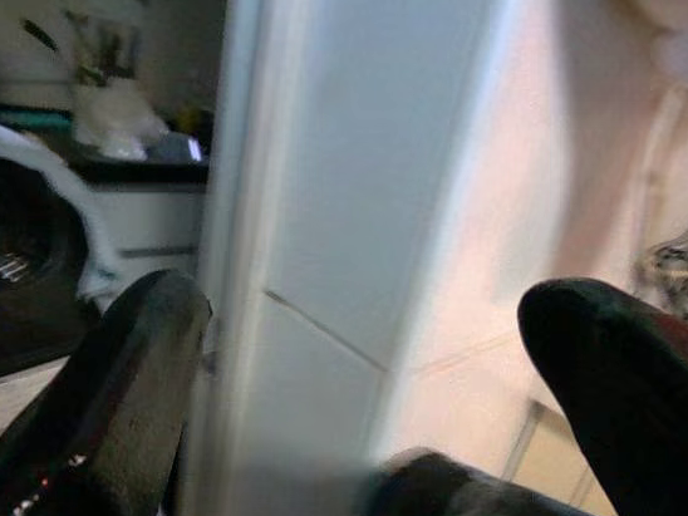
- Give me the difference in range between pixel x=258, y=329 and pixel x=145, y=303, the first being farther. Answer in a sentence.
- Pixel x=258, y=329 sits deeper in the scene than pixel x=145, y=303, by 290 mm.
- If I'm looking through this camera, how far away is pixel x=263, y=268? Answer in a sentence.
- The camera is separated from pixel x=263, y=268 by 354 mm.
- Depth of pixel x=64, y=296 from the viewer? Answer in a sentence.
- The z-distance from the camera to pixel x=64, y=296 is 354 mm.
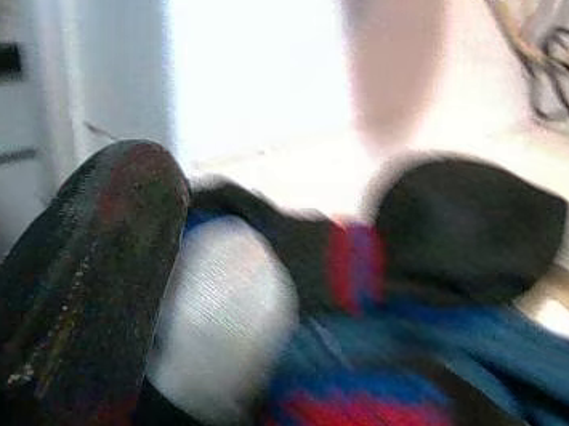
- If I'm looking through this camera, how far away is pixel x=106, y=210? Answer in a sentence.
- The camera is separated from pixel x=106, y=210 by 78 mm.
- Depth of pixel x=329, y=44 from the viewer? Answer in a sentence.
- The z-distance from the camera to pixel x=329, y=44 is 419 mm.
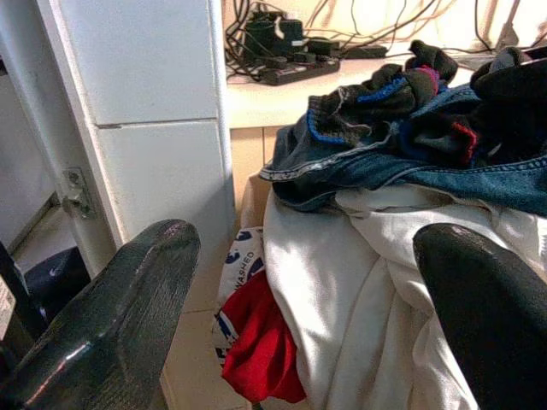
- If I'm looking through this camera, how far away is pixel x=203, y=227? Answer in a sentence.
- The camera is separated from pixel x=203, y=227 by 417 mm.
- Depth of pixel x=314, y=366 from the viewer? Answer in a sentence.
- The z-distance from the camera to pixel x=314, y=366 is 263 mm.
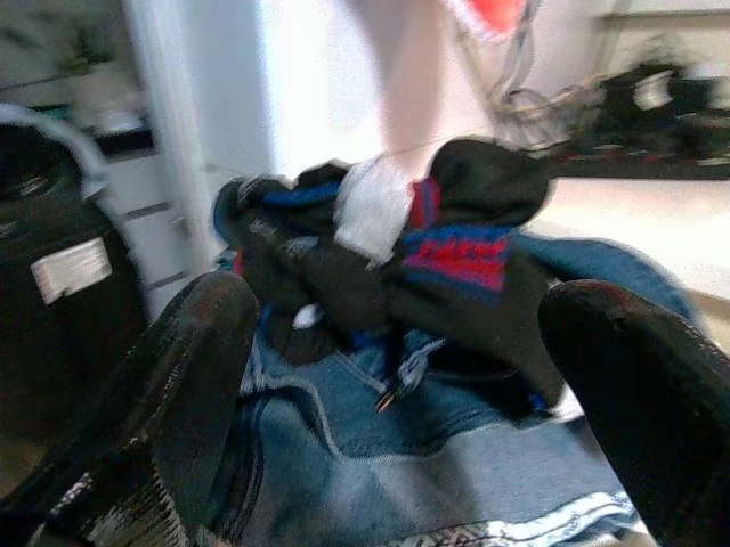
- If I'm looking through this camera, how far away is pixel x=678, y=425? Answer in a sentence.
- The camera is separated from pixel x=678, y=425 by 65 mm.
- Depth of pixel x=326, y=324 from the viewer? Answer in a sentence.
- The z-distance from the camera to pixel x=326, y=324 is 211 mm.
